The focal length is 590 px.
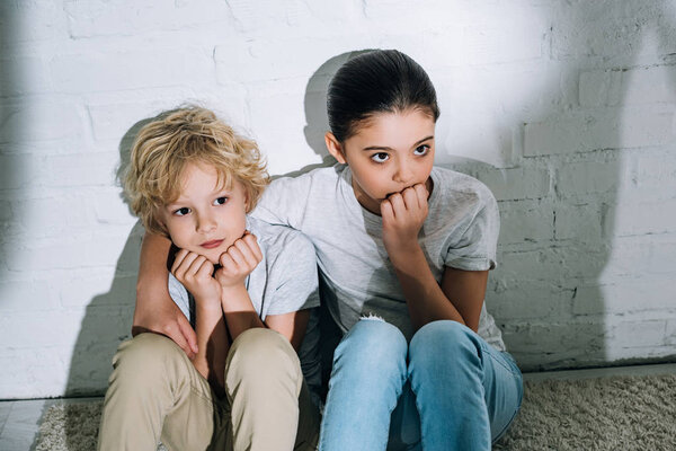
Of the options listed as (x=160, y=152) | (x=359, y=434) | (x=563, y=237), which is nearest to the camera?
(x=359, y=434)

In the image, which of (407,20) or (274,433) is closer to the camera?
(274,433)

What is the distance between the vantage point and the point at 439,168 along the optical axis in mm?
1117

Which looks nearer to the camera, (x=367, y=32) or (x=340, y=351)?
(x=340, y=351)

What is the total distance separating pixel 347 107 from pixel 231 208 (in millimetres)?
265

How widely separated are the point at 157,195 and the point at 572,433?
35.1 inches

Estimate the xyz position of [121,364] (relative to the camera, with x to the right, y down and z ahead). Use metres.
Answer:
(-0.32, 0.21, 0.89)

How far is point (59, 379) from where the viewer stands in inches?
54.5

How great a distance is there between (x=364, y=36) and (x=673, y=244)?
0.77 m

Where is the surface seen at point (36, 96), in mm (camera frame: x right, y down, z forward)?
(-575, -246, 1134)

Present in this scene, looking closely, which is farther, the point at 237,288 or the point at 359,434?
the point at 237,288

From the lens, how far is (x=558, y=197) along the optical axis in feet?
3.93

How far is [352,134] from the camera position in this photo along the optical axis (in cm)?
97

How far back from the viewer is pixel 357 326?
0.92 m

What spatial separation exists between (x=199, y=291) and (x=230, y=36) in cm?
46

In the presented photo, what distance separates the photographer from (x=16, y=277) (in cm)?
128

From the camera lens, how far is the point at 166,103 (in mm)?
1131

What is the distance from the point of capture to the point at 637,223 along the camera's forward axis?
4.01 ft

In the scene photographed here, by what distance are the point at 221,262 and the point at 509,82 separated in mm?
625

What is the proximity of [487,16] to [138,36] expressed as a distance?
635mm

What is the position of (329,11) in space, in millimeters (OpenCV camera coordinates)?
(-15, -383, 1065)

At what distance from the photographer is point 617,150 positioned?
116cm

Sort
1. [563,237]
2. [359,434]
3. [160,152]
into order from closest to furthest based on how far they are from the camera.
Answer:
1. [359,434]
2. [160,152]
3. [563,237]
